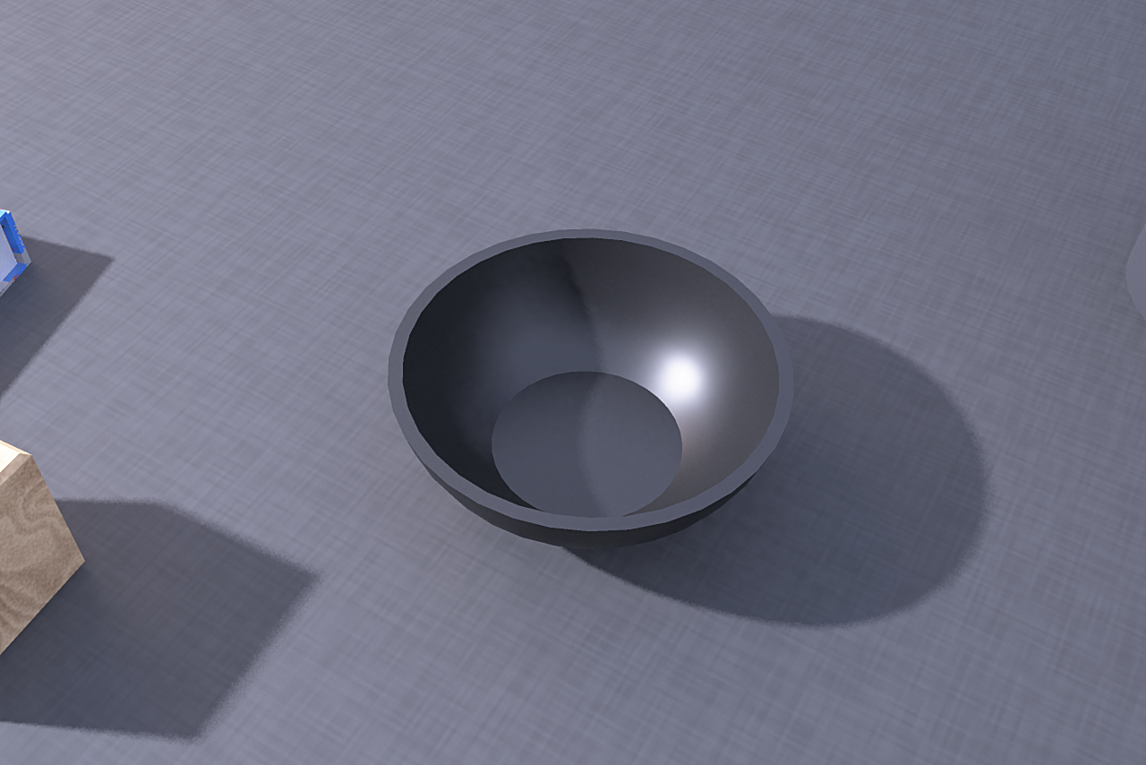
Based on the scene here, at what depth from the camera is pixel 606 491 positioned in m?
0.26

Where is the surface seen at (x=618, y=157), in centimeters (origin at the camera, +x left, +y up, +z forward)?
(-1.3, 6.3, 34.3)

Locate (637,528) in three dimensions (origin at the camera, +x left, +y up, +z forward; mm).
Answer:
(-12, -27, 224)

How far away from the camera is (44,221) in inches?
12.57

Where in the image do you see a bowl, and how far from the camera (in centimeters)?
[590, 386], 28.0 centimeters

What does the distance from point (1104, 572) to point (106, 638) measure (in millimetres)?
204

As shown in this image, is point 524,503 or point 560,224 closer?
point 524,503

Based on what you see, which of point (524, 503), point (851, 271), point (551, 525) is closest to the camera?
point (551, 525)

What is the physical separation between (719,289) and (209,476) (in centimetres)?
11.9

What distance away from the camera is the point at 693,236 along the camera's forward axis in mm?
321

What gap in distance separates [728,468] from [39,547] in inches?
5.38

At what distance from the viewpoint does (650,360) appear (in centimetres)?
28.1

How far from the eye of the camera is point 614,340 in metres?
0.28

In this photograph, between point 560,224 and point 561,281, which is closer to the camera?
point 561,281

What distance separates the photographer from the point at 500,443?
26.8cm

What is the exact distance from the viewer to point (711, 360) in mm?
273

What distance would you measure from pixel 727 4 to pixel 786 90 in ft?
0.16

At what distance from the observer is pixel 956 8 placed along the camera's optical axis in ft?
1.31
